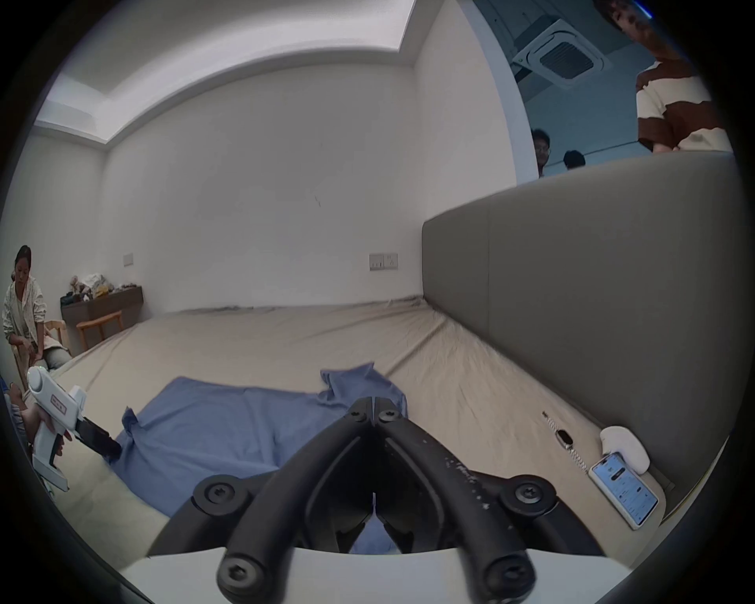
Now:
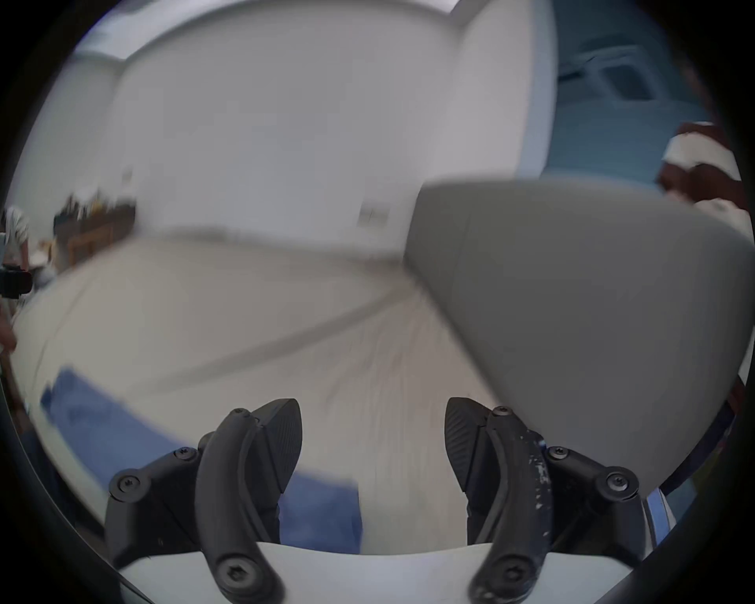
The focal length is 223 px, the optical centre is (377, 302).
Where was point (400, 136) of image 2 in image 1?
[389, 180]
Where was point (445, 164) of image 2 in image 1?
[441, 195]
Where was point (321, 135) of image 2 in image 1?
[315, 196]
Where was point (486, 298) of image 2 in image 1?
[530, 313]
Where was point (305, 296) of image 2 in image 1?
[338, 360]
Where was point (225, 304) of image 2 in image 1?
[253, 382]
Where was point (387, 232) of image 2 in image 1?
[400, 278]
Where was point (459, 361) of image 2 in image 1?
[519, 386]
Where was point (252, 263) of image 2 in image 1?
[272, 335]
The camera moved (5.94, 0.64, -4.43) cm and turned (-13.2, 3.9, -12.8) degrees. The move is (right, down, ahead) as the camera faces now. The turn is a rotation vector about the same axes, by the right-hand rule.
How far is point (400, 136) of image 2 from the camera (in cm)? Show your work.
In image 1: (389, 180)
Lens distortion: too large to triangulate
Depth ≈ 112.3 cm
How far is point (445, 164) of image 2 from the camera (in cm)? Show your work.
In image 1: (441, 195)
Lens distortion: too large to triangulate
Depth ≈ 101.8 cm
